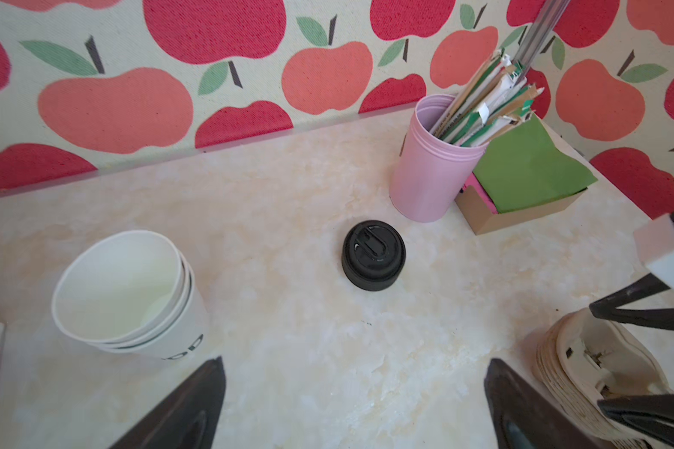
[request] In the wrist camera image, does the pink holder located at (435, 166) need to be moved right or left to be at the white paper cup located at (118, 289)?
(1) right
(2) left
[reply] 2
[request] Assess: does a 7 inches forward motion of the gripper leave the fingertips short of the pink holder located at (435, 166)?
(1) Yes
(2) No
[reply] 1
[request] For the black lid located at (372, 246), the stationary target, which direction must the white paper cup be moved horizontally in the image?
(1) right
(2) left
[reply] 1
[request] Moving the pink holder located at (435, 166) so it sits at the white paper cup: farther from the camera, or closer to the camera?
(1) closer
(2) farther
[reply] 1
[request] If the robot picked up the black lid and carried it over to the pink holder located at (435, 166), would it move up or down in the image?
(1) down
(2) up
[reply] 2
